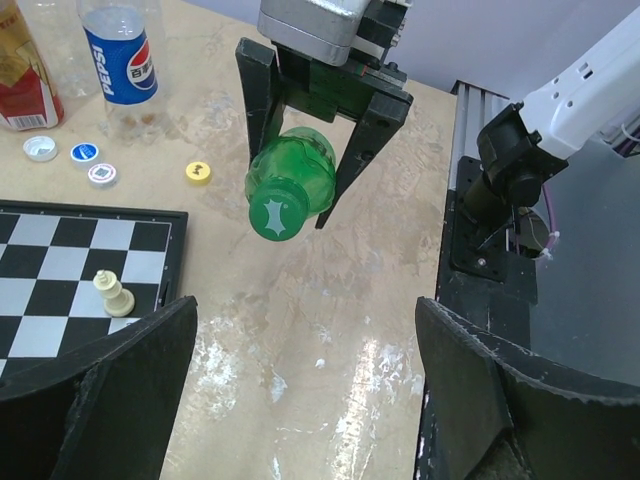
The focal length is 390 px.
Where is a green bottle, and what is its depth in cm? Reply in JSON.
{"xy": [290, 182], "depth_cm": 21.0}
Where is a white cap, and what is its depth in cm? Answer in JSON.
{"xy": [41, 149], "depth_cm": 44.3}
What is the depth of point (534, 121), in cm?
38.8
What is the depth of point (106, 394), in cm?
8.6
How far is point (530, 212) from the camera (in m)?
0.546
